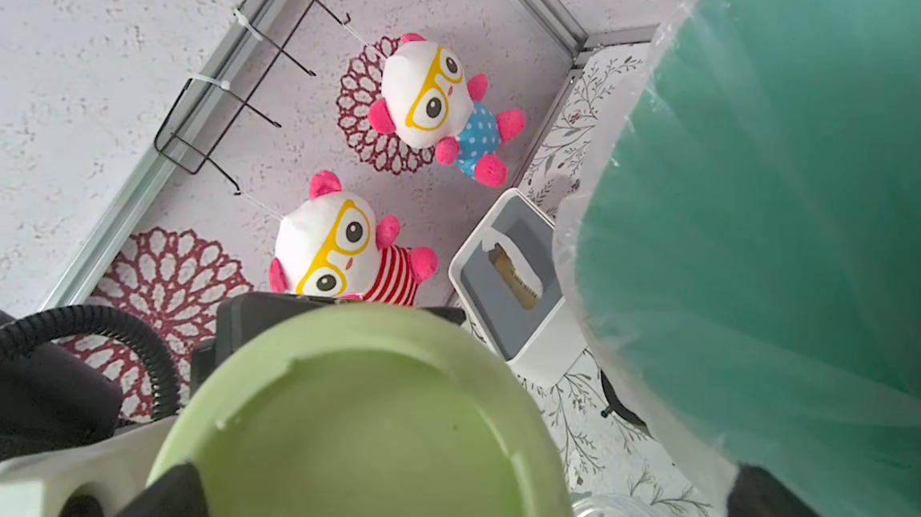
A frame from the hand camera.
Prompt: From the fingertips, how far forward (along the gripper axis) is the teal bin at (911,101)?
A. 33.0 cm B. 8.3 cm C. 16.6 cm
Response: C.

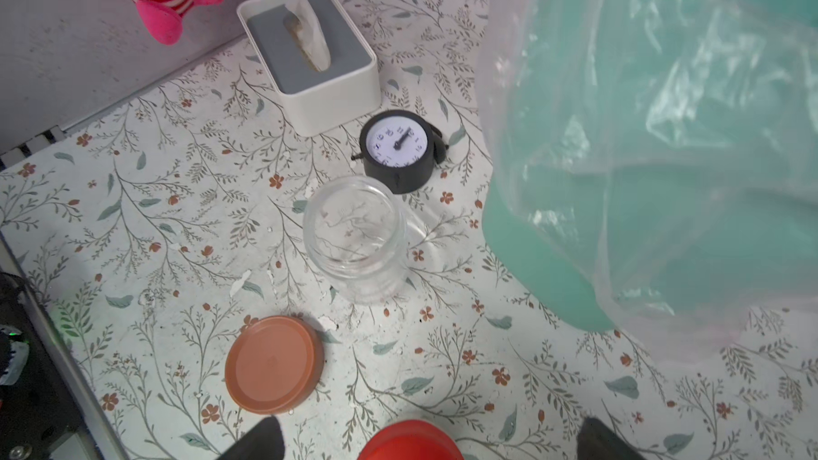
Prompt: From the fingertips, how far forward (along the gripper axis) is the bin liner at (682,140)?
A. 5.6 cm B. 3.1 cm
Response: A.

